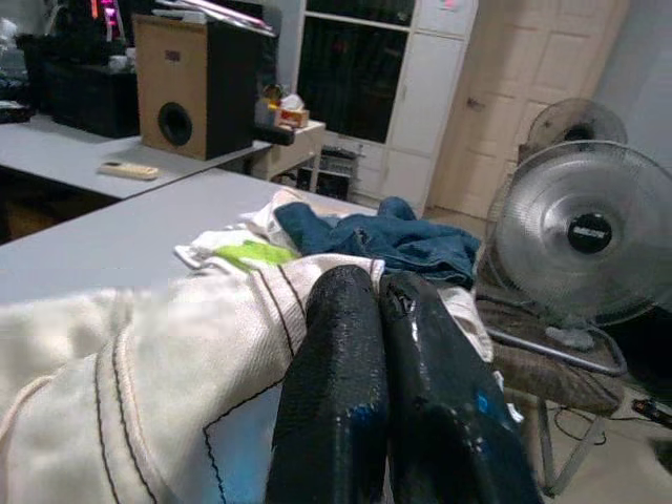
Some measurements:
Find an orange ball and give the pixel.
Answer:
not in frame
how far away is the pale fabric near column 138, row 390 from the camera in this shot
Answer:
10.3 centimeters
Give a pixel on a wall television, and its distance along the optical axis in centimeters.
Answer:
wall television not found
